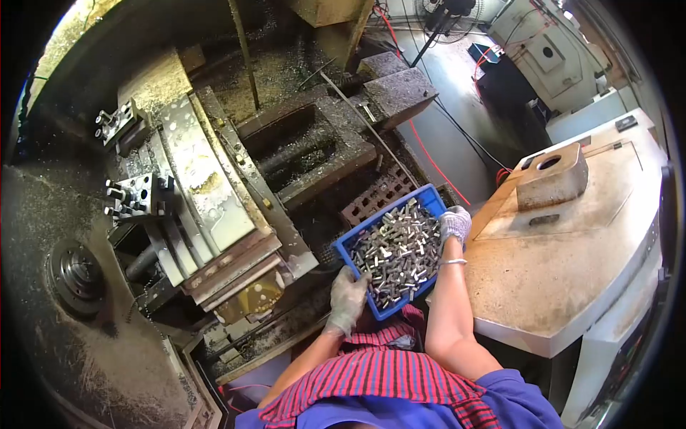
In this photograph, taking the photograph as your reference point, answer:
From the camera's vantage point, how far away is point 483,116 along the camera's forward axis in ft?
5.312

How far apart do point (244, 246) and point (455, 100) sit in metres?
2.122

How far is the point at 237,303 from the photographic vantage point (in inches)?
13.43

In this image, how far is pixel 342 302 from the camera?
373 millimetres

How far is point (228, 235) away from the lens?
0.300 metres

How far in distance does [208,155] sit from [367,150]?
33.6 centimetres

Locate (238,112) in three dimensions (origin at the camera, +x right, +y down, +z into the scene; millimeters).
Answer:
(-338, -358, 640)

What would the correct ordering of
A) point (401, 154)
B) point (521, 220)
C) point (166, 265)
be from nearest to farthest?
point (166, 265) → point (521, 220) → point (401, 154)

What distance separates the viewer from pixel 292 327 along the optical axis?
57.3 centimetres

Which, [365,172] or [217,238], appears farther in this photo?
[365,172]

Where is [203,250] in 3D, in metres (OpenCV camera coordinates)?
(-0.204, 0.049, 0.290)

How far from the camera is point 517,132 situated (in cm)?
162.9

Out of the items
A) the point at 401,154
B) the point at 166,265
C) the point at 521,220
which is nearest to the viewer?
the point at 166,265

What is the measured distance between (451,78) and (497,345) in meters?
2.421

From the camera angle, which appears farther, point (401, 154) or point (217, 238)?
point (401, 154)

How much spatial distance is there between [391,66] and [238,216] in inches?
25.41

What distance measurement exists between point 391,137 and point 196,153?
593 millimetres

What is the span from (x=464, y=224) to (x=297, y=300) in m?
0.486

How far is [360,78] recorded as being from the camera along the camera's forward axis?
58.6 cm

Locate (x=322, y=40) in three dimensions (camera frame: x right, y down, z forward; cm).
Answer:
(-5.8, -68.4, 64.9)

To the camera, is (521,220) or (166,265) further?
(521,220)

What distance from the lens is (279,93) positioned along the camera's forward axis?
670 mm

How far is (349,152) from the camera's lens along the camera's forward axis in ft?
1.636
